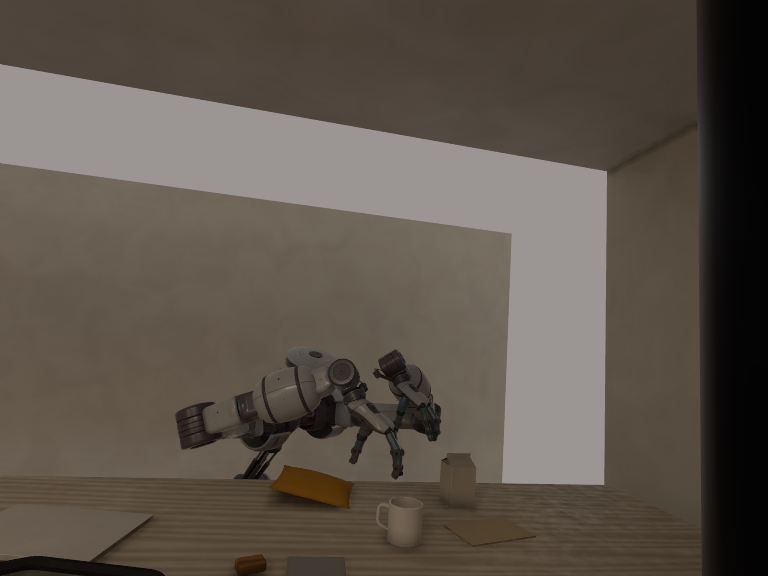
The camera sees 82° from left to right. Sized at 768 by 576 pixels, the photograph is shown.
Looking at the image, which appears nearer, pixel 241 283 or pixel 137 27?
pixel 137 27

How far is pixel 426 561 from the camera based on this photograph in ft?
3.421

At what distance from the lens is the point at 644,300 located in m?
2.565

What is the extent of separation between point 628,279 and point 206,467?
3.621 m

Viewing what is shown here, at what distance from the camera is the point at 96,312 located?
377.4 centimetres

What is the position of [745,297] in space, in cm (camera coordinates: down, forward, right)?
(0.6, 25.9, 21.3)

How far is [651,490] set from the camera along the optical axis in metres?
2.382

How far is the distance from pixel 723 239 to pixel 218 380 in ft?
13.453

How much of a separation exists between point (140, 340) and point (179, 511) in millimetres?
3030

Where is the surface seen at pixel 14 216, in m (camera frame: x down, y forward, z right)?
(-0.607, 3.728, -3.137)

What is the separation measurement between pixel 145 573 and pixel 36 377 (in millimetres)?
3662

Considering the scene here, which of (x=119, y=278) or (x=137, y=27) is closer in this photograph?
(x=137, y=27)

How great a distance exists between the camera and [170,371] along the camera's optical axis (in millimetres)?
3842

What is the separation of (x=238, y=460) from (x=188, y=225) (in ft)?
7.077

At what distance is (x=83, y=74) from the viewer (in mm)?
2324

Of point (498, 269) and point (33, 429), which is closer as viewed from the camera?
point (33, 429)

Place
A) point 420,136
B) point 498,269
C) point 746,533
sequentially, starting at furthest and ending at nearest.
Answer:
point 498,269, point 420,136, point 746,533

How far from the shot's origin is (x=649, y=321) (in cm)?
251.3

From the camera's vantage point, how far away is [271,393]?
117.6 cm

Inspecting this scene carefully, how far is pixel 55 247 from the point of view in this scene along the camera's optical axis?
12.355 feet

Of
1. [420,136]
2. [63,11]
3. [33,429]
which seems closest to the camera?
[63,11]

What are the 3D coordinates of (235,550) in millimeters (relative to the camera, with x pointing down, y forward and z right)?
(612, 1024, -346)

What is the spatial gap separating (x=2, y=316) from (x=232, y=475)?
231.3 centimetres
